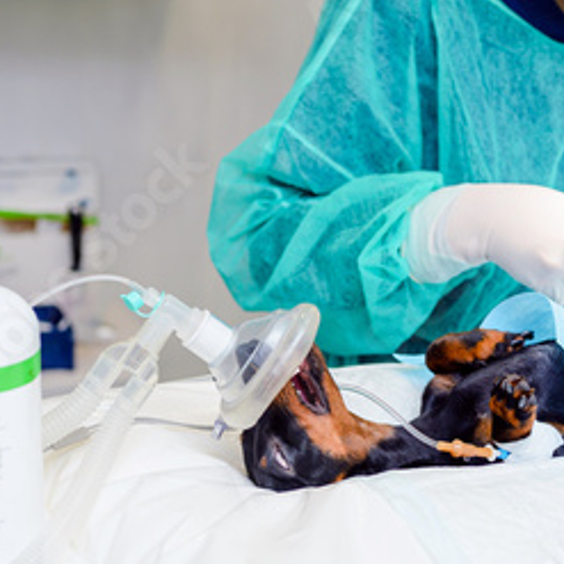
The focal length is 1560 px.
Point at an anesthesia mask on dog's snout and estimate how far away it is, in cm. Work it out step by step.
Pixel: (240, 352)
Edges: (124, 300), (295, 373)
Apparent size = sqrt((295 - 124)^2 + (373 - 300)^2) = 186 px
Physical size: about 11.0 cm
Depth = focal length * physical size / apparent size = 1560 * 11.0 / 186 = 92.3 cm
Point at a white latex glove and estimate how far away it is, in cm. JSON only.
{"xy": [537, 245], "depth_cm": 111.6}
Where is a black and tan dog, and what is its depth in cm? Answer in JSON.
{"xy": [448, 412], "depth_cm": 105.2}
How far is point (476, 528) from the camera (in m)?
0.91
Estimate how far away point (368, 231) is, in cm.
119.7
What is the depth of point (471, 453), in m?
1.02
